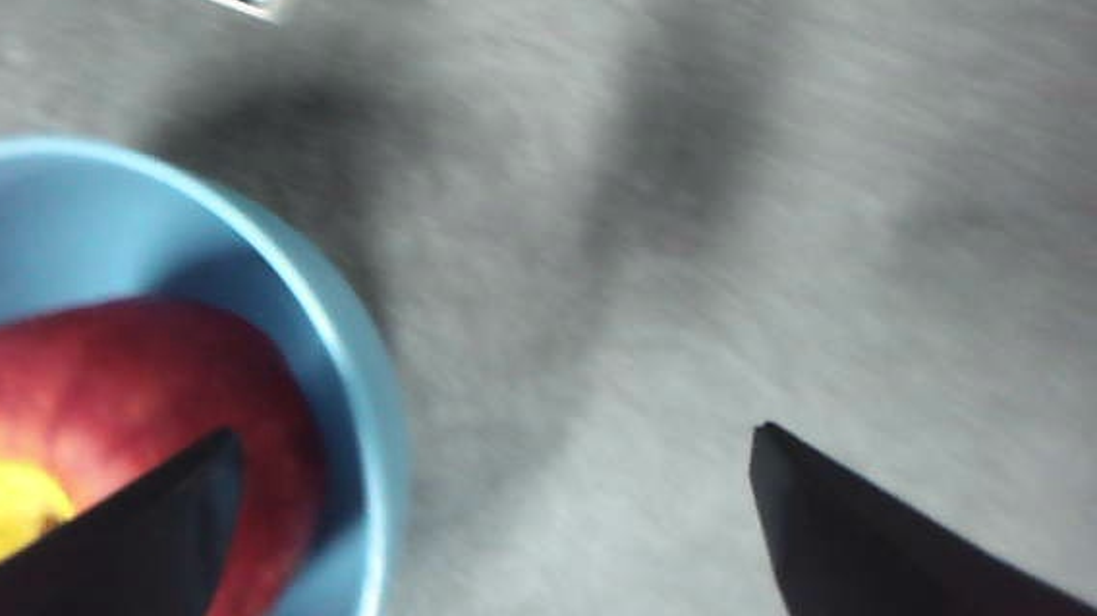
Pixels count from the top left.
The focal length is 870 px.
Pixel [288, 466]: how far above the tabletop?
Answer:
approx. 4.1 cm
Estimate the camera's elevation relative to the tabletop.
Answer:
approx. 18.2 cm
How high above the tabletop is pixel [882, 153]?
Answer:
approx. 0.0 cm
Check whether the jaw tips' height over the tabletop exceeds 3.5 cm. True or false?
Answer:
true
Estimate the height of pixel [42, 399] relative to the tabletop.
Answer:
approx. 6.8 cm
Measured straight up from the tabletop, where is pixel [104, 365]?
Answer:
approx. 6.2 cm
